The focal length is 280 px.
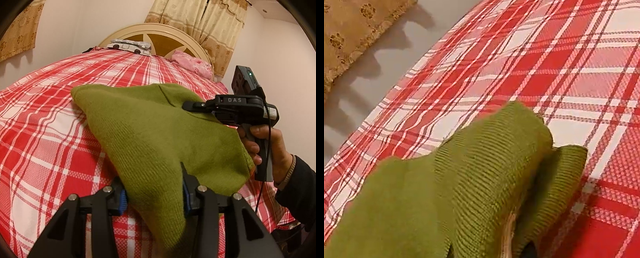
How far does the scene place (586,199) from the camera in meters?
0.15

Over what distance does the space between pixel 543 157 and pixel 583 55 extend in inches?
6.72

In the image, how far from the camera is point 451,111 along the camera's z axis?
0.35 meters

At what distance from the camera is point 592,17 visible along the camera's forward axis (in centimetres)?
28.5

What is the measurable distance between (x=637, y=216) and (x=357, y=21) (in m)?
1.45

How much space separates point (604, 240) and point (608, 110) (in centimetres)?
9.6

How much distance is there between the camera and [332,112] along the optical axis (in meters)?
1.27

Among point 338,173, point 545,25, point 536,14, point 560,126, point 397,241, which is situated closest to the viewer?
point 397,241

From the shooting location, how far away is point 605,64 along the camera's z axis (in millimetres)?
221

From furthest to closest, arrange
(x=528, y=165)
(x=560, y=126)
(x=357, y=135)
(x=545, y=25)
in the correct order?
1. (x=357, y=135)
2. (x=545, y=25)
3. (x=560, y=126)
4. (x=528, y=165)

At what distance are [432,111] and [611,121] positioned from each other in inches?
10.25

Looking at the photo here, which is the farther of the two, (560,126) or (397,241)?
(560,126)

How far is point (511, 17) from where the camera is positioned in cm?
46.2

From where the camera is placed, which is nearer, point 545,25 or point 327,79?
point 545,25

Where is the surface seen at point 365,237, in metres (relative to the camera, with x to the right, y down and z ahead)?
(-0.081, 0.071, 0.172)

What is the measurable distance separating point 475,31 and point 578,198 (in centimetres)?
45.4

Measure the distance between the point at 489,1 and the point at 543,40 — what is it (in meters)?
0.42

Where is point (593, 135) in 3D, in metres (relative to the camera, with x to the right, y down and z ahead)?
(0.075, 0.003, 0.179)

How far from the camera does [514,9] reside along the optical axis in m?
0.49

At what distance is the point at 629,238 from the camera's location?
0.388 ft

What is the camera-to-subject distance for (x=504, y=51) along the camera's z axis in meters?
0.37

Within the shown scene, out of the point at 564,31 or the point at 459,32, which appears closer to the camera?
the point at 564,31

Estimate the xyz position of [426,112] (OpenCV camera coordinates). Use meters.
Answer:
(-0.079, -0.024, 0.397)
